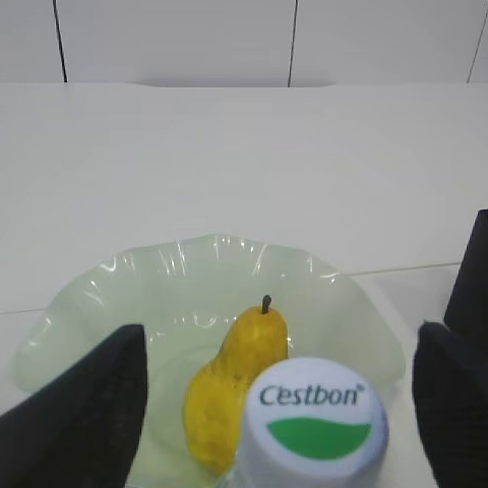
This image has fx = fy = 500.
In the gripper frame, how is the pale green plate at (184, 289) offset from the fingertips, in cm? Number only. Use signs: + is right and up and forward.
[-6.9, -10.5, 23.1]
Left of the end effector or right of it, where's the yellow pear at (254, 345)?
left
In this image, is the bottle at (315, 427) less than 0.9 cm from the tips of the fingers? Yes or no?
no
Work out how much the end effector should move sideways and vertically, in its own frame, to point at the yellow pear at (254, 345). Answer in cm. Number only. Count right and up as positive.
[-1.2, -7.5]
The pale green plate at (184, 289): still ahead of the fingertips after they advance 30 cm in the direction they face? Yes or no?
no
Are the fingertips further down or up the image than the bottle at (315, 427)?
up
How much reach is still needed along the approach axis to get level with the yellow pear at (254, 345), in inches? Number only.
4.6
